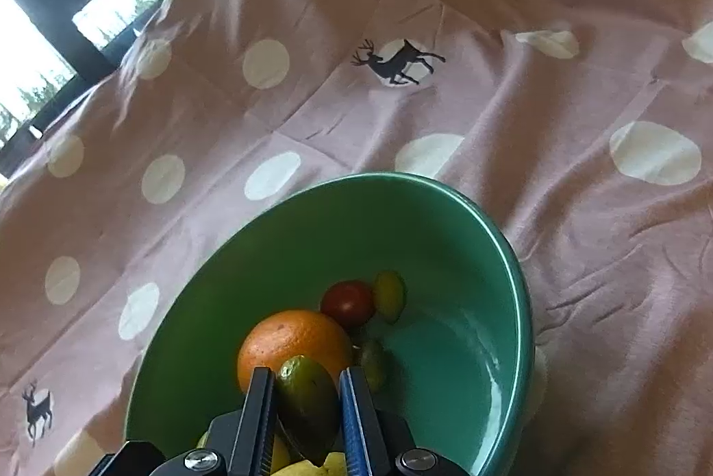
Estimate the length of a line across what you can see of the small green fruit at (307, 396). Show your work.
True span ~ 3.2 cm
Edge pixels: (303, 355), (314, 465)
Span in the image = sqrt((314 - 303)**2 + (465 - 355)**2) = 111 px
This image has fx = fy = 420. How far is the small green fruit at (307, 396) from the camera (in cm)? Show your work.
Distance = focal length * true span / span in the image = 420 * 3.2 / 111 = 12.1 cm
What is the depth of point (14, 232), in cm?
52.2
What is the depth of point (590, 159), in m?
0.224
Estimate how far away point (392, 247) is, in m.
0.219
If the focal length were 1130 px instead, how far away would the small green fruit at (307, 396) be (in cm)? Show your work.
Distance = focal length * true span / span in the image = 1130 * 3.2 / 111 = 32.6 cm
